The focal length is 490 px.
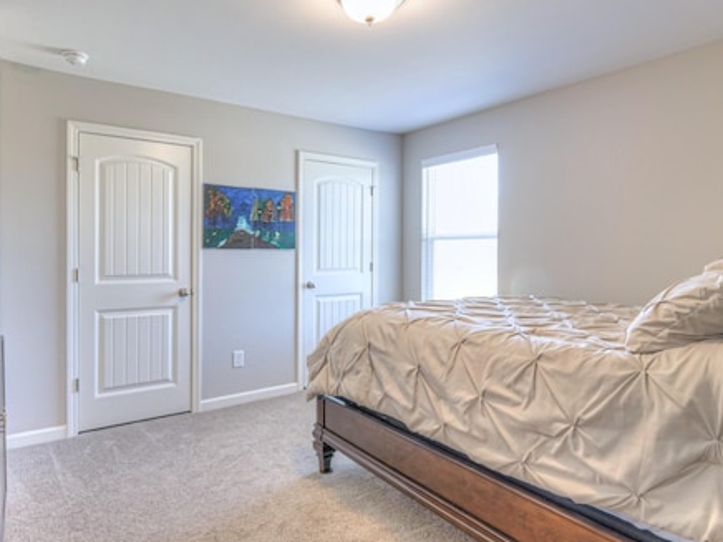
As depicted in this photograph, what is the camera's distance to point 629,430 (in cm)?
138

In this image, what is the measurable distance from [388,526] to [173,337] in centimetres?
218

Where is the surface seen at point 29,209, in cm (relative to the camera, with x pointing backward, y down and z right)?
(-302, -39, -212)

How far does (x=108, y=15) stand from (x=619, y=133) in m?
3.06

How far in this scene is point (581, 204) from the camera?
3.40 meters

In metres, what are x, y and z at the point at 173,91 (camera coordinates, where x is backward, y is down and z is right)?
(-3.51, -1.33, -1.40)

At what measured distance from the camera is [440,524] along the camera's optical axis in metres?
2.20

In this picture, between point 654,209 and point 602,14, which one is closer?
point 602,14

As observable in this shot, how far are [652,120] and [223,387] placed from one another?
3.52 m

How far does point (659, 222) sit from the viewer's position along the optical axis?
301 centimetres

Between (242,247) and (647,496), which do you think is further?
(242,247)

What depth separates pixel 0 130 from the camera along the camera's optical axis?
2899mm

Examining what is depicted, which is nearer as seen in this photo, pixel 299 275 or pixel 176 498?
pixel 176 498

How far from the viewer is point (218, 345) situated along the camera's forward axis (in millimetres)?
3810

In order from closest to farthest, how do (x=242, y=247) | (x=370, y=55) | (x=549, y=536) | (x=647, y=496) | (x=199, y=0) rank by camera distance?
(x=647, y=496) → (x=549, y=536) → (x=199, y=0) → (x=370, y=55) → (x=242, y=247)

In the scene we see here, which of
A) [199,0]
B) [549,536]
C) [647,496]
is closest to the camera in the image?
[647,496]

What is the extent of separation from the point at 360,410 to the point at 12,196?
8.27 ft

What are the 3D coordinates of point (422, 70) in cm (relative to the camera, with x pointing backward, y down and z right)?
(-311, -130, 39)

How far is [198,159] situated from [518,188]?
8.10 feet

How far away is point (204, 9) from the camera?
2.30 meters

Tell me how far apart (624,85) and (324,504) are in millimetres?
3052

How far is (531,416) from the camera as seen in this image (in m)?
1.62

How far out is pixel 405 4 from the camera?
7.45 ft
